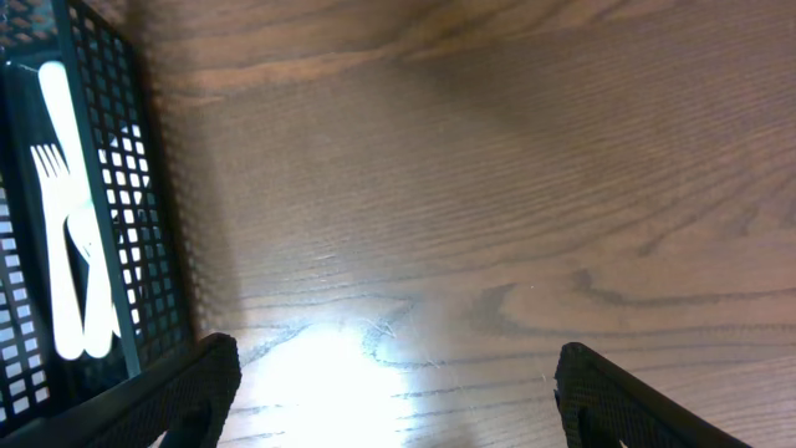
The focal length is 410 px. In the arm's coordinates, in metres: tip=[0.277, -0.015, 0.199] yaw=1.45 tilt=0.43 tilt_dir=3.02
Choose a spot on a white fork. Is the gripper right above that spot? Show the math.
White fork: at (56, 182)
Where the gripper would land: (395, 270)
Error right in the image ≈ -0.248 m
Error up in the image ≈ 0.064 m
Image right, in the arm's axes = (cos(yaw), sin(yaw)) = (cos(1.45), sin(1.45)) = (0.121, 0.993)
Image up, in the arm's axes = (-sin(yaw), cos(yaw)) = (-0.993, 0.121)
Move = error right * image right + error up * image up = -0.248 * (0.121, 0.993) + 0.064 * (-0.993, 0.121) = (-0.094, -0.239) m
Target = tip + move = (0.277, -0.015) + (-0.094, -0.239) = (0.183, -0.254) m
Length of the move = sqrt((-0.094)^2 + (-0.239)^2) = 0.257 m
Lined up (within 0.02 m)? 0.257 >= 0.02, so no
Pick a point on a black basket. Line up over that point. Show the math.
Black basket: at (131, 212)
Where the gripper would land: (395, 270)
Error right in the image ≈ -0.168 m
Error up in the image ≈ 0.041 m
Image right, in the arm's axes = (cos(yaw), sin(yaw)) = (cos(1.45), sin(1.45)) = (0.121, 0.993)
Image up, in the arm's axes = (-sin(yaw), cos(yaw)) = (-0.993, 0.121)
Move = error right * image right + error up * image up = -0.168 * (0.121, 0.993) + 0.041 * (-0.993, 0.121) = (-0.061, -0.162) m
Target = tip + move = (0.277, -0.015) + (-0.061, -0.162) = (0.216, -0.177) m
Length of the move = sqrt((-0.061)^2 + (-0.162)^2) = 0.173 m
Lined up before moving (within 0.02 m)? 0.173 >= 0.02, so no
